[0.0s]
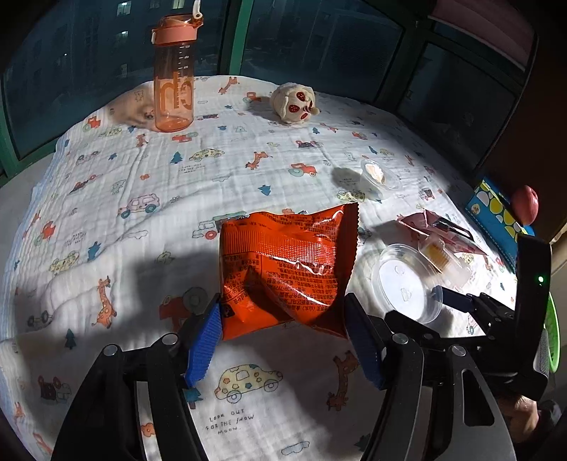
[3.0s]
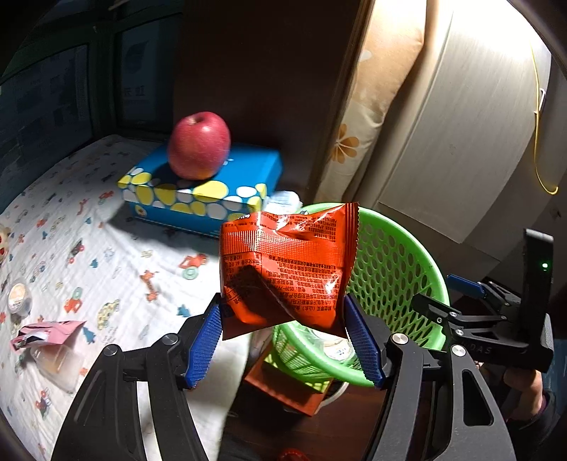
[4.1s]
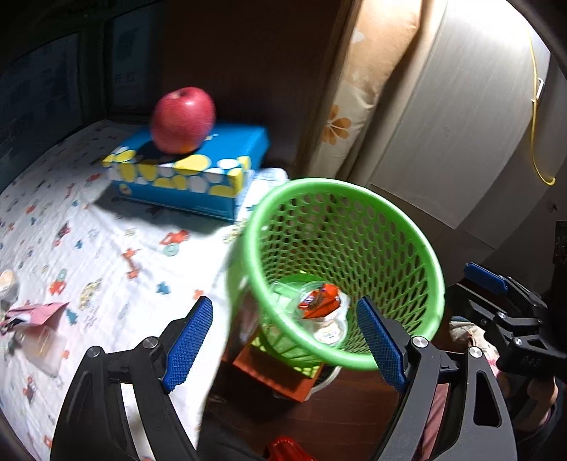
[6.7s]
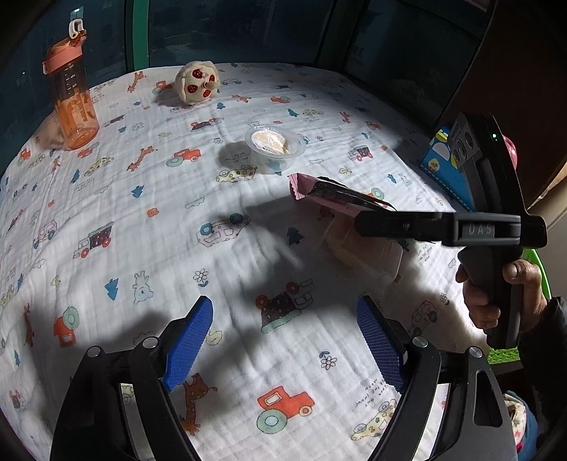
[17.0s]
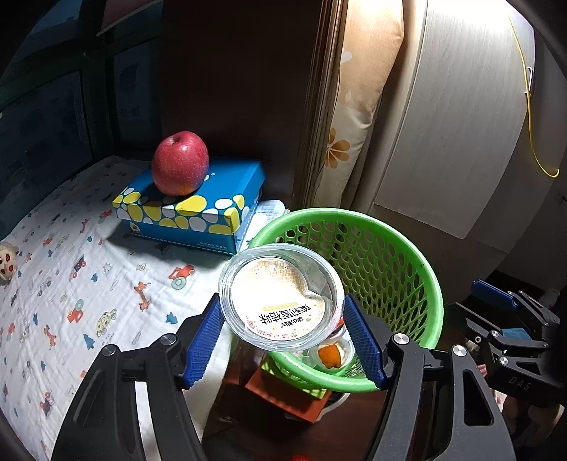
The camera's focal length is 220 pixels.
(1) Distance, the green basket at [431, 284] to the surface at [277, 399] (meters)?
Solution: 0.394
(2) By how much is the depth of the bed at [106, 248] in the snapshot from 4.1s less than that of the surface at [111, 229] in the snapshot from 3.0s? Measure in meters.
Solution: 0.057
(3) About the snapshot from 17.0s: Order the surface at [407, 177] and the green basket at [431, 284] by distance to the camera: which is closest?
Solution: green basket at [431, 284]
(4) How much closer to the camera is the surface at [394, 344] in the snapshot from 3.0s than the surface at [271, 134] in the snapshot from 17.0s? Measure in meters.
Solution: 0.258
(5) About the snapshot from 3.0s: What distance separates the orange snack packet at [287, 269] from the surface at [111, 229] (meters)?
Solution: 0.351
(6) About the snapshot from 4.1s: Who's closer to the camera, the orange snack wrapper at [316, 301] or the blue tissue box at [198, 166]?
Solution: blue tissue box
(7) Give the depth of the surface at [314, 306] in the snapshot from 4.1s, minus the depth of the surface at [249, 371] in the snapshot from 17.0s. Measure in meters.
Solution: -0.071
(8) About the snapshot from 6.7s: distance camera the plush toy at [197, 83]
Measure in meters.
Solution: 0.276
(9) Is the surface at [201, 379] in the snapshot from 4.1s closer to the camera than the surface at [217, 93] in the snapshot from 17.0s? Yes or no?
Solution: Yes.
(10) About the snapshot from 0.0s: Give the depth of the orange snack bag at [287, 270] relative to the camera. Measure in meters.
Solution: 0.107
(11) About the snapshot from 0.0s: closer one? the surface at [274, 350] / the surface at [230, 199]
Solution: surface at [274, 350]
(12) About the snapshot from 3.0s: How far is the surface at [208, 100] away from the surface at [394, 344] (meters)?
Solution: 0.413
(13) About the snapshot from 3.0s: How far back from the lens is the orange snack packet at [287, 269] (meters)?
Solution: 0.106
